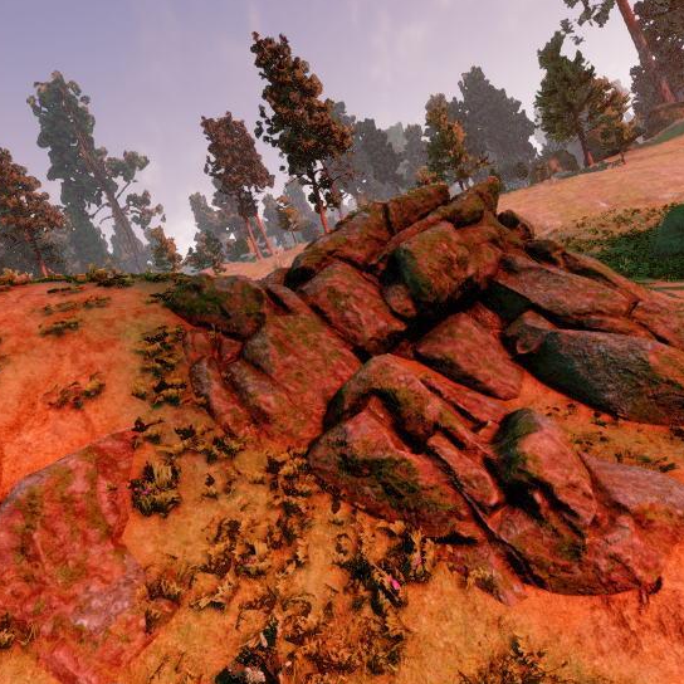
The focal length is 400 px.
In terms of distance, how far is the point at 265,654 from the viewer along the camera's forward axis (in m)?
4.44

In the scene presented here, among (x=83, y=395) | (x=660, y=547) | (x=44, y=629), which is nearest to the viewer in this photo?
(x=44, y=629)

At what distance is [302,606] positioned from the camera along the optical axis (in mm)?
4749

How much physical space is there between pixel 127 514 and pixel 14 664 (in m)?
1.65

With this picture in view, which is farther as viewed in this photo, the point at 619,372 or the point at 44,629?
the point at 619,372

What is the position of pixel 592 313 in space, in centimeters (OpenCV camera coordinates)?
(547, -63, 903)

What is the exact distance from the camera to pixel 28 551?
14.8 ft

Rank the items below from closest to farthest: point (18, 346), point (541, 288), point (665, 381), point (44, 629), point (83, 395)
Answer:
point (44, 629) < point (83, 395) < point (18, 346) < point (665, 381) < point (541, 288)

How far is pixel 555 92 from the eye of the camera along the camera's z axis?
169ft

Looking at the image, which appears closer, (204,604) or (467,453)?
(204,604)

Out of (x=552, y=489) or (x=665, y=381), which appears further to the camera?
(x=665, y=381)

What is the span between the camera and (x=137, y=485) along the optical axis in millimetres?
5265

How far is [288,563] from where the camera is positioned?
509cm

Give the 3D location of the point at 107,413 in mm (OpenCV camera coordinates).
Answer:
(-3623, 1088, 6082)

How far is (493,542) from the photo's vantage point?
17.4ft

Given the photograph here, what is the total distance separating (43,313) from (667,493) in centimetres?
1036

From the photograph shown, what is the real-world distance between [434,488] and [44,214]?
82.4 m

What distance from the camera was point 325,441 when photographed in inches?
243

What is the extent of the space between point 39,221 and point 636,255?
259ft

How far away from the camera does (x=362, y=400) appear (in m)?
6.46

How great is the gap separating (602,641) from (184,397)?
6.33m

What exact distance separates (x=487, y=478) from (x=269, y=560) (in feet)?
9.76

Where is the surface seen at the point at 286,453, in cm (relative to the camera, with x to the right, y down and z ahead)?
(-89, 174, 632)
